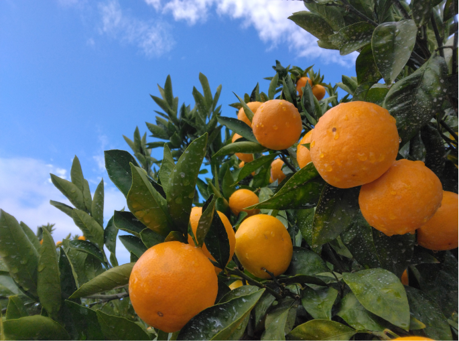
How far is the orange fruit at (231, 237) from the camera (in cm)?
28.6
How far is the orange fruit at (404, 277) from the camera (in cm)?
36.6
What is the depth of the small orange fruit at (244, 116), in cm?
57.1
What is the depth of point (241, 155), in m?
0.615
